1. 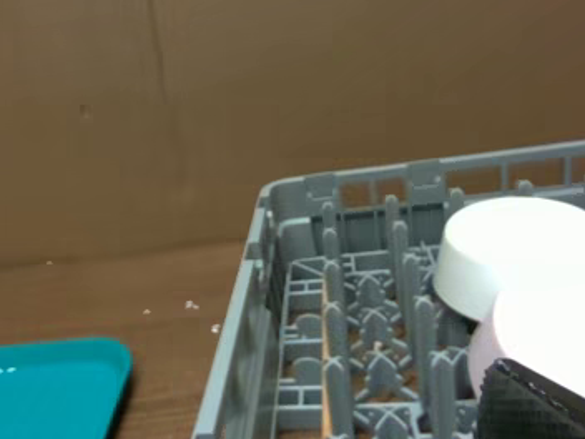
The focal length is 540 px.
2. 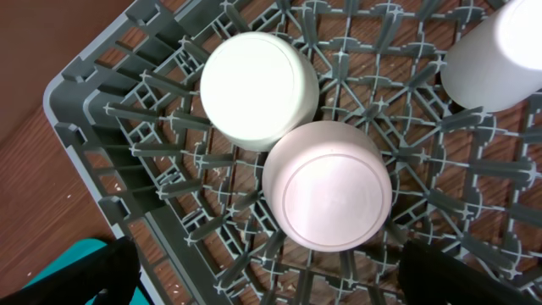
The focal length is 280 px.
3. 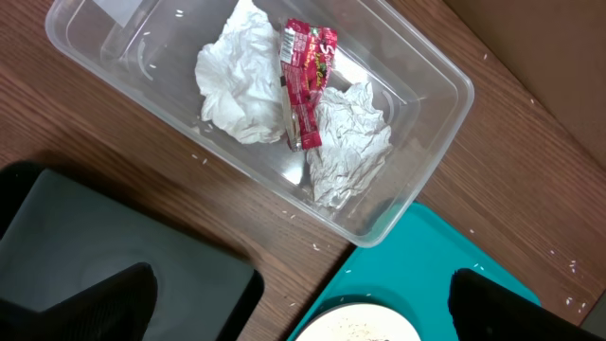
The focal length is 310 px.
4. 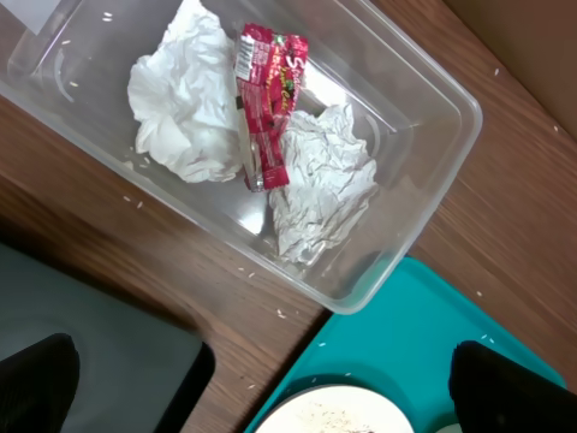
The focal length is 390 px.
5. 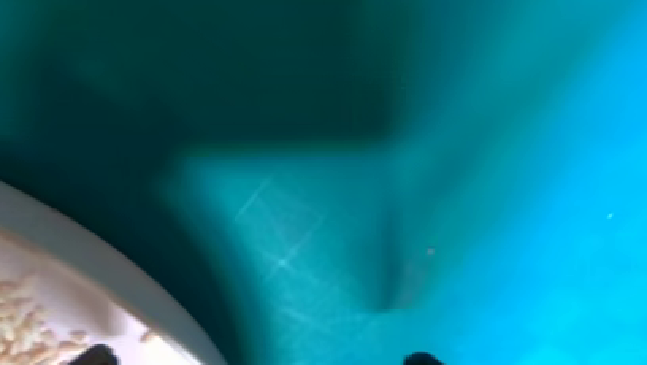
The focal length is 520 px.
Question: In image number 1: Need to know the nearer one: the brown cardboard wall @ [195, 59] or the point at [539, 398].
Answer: The point at [539, 398].

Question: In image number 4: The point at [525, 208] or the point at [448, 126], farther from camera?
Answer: The point at [525, 208].

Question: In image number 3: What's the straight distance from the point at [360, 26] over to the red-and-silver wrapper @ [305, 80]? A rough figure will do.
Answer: 8 cm.

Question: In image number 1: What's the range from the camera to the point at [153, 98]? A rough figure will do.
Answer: 60 cm.

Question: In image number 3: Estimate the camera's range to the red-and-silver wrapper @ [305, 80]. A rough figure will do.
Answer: 33 cm.

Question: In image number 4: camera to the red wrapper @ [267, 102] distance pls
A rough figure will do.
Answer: 33 cm.

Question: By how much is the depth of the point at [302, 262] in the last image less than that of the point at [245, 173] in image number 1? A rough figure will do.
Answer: 54 cm.

